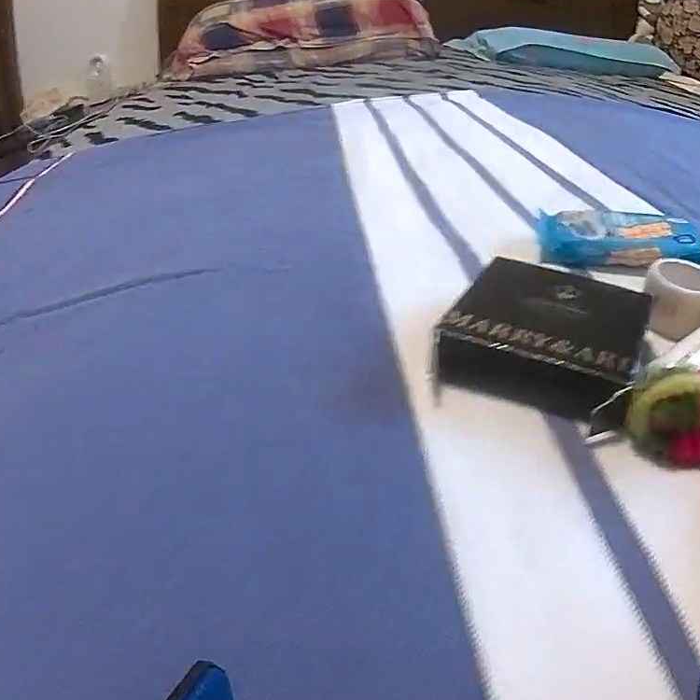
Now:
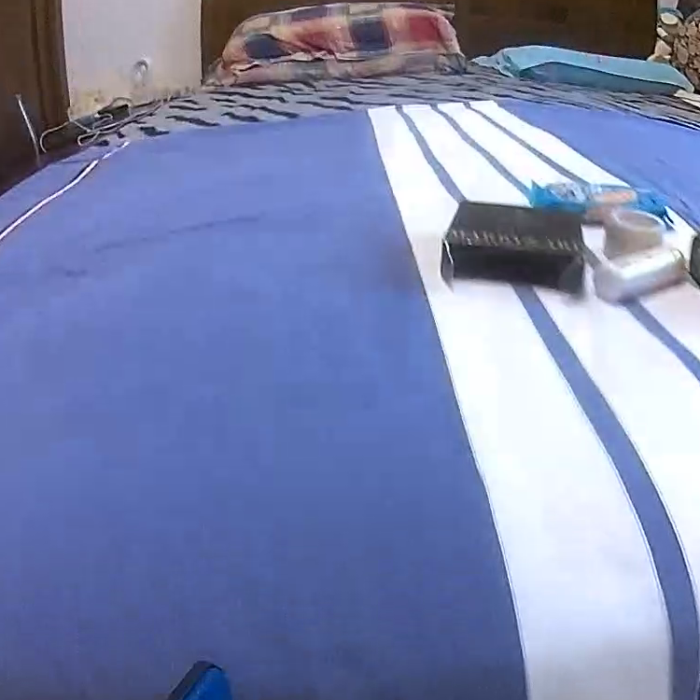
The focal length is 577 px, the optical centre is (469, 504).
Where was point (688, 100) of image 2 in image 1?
[675, 83]
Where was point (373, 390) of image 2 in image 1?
[359, 628]
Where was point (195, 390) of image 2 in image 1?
[109, 614]
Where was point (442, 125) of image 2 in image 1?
[419, 124]
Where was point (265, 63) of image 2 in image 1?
[223, 55]
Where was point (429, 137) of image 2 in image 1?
[405, 141]
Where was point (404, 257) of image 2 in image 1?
[384, 340]
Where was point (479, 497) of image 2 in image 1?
out of view
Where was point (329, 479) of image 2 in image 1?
out of view
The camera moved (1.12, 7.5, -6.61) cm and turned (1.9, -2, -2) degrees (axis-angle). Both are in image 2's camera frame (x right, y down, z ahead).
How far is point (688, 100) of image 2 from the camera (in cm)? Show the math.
Same point in image 1: (675, 83)
Lens distortion: too large to triangulate
Estimated depth ≈ 125.3 cm
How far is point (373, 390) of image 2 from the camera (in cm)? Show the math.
Same point in image 1: (359, 628)
Lens distortion: small
Without the rotation = (359, 628) rotated by (-1.9, 2, 2) degrees = (374, 644)
Shift in y = 644 − 390 = 254 px
Pixels from centre = 644 − 504 = 140 px
Depth = (focal length × move down − pixels from centre × move ahead) ÷ shift = (577 × 7.5 − 140 × (-6.61)) ÷ 254 = (4327.5 − (-925.4)) ÷ 254 = 5252.9 ÷ 254 = 20.7 cm
